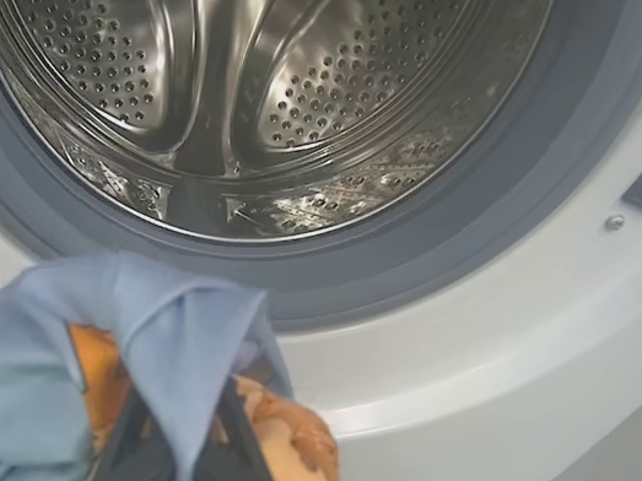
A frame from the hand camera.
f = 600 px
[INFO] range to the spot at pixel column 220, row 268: 35.3 centimetres
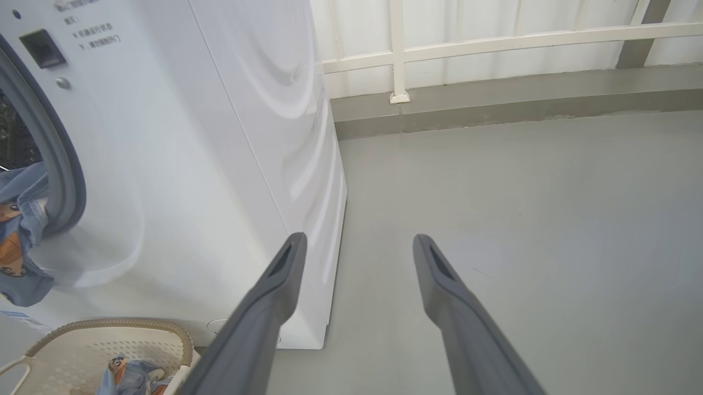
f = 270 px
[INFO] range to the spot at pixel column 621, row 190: 57.3 centimetres
